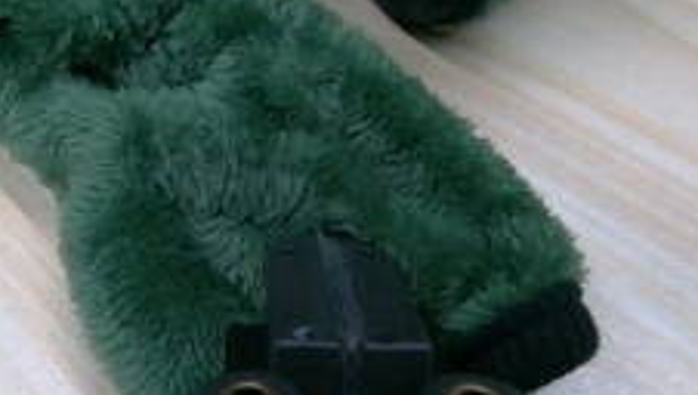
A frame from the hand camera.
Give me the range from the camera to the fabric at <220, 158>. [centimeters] 9.5 cm.
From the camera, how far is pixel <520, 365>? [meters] 0.087 m.
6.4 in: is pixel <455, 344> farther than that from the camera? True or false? False.
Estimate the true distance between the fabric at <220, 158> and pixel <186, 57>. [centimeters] 2.9 cm.
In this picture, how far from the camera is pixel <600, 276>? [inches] 4.9 in.
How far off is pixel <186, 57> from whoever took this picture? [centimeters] 11.5 cm.
